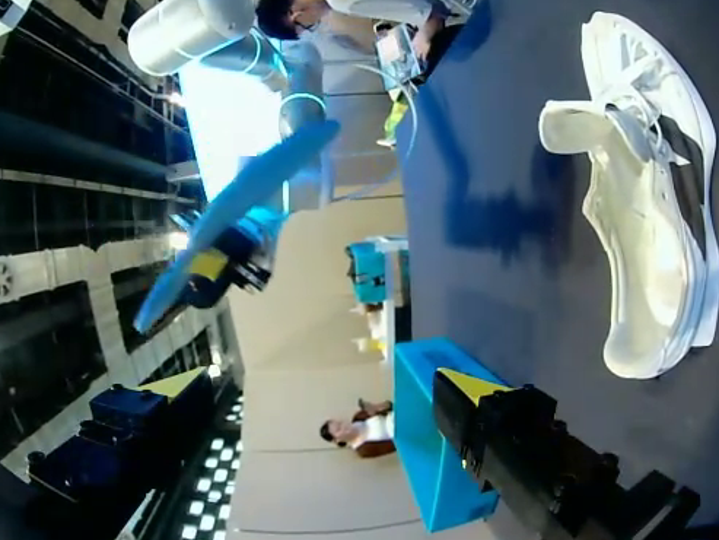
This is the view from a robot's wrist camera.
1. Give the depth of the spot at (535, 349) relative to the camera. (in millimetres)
394
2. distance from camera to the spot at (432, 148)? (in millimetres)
711
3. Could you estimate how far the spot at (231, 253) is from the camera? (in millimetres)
328
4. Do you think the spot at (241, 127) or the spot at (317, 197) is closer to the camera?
spot at (317, 197)
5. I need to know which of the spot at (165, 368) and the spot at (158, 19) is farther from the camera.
spot at (165, 368)
